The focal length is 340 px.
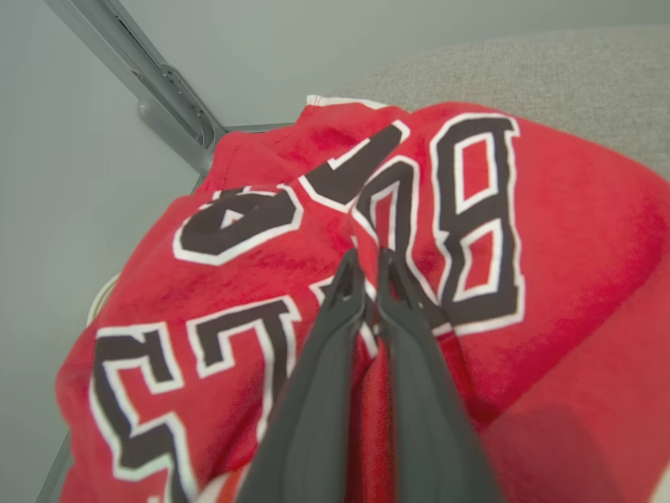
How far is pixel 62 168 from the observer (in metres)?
0.473

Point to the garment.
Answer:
(576, 245)

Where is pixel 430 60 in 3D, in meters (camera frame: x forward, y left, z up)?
(0.235, -0.069, 0.138)

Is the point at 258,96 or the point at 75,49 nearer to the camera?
the point at 75,49

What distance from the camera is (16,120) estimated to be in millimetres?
420

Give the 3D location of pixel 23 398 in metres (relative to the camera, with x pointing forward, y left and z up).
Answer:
(0.460, 0.411, -0.194)

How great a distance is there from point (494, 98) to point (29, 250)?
56.0 centimetres

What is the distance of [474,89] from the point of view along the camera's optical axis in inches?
7.66

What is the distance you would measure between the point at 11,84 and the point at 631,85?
1.999 ft

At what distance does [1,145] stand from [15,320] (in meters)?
0.217

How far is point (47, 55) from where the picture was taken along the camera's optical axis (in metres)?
0.435

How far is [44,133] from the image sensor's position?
448mm

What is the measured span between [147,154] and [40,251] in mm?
218

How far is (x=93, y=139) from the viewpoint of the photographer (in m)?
0.504

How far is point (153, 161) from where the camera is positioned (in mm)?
594

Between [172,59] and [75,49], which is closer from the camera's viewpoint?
[75,49]

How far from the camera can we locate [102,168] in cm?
52.1

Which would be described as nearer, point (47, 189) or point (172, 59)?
point (47, 189)
